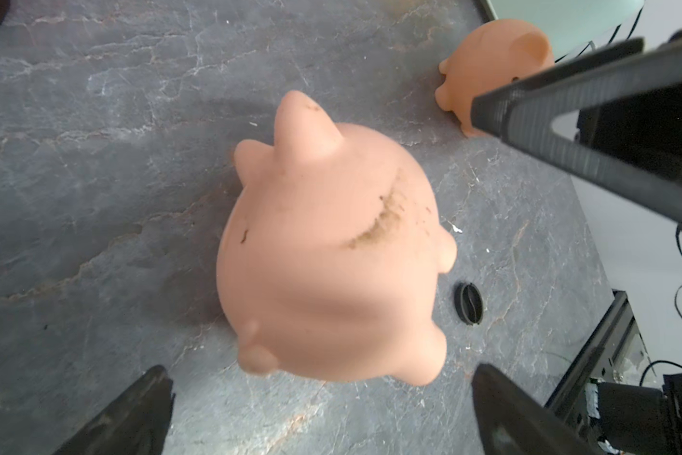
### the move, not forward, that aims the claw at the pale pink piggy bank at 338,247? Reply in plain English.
Lining up the fingers on the pale pink piggy bank at 338,247 means moving them 0.6cm to the right and 1.9cm up.

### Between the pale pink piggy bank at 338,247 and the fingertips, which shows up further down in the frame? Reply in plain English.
The fingertips are further down in the frame.

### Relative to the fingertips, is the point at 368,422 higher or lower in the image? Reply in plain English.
In the image, the point at 368,422 appears lower than the fingertips.

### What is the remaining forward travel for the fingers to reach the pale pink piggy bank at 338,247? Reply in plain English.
The forward offset of the pale pink piggy bank at 338,247 from the gripper's fingertips along the tool axis is 3.2cm.

